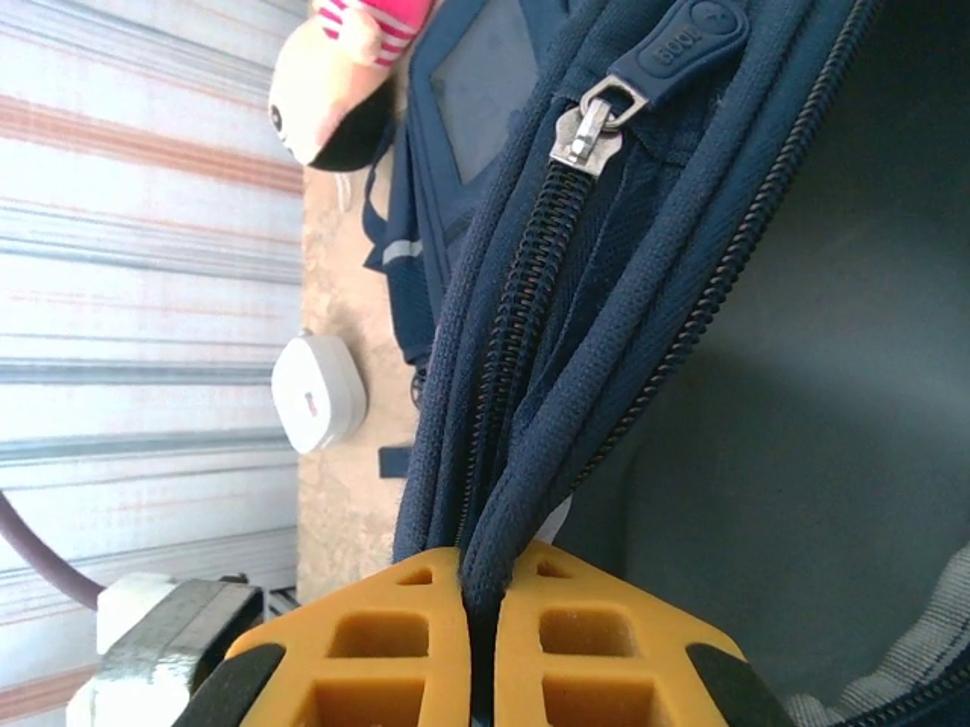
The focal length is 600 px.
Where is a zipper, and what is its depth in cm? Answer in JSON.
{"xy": [699, 34], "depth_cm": 8.1}
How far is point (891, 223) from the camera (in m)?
0.17
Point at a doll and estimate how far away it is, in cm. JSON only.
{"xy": [331, 91], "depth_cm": 43.6}
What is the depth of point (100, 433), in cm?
57.2
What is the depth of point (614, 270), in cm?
8.4
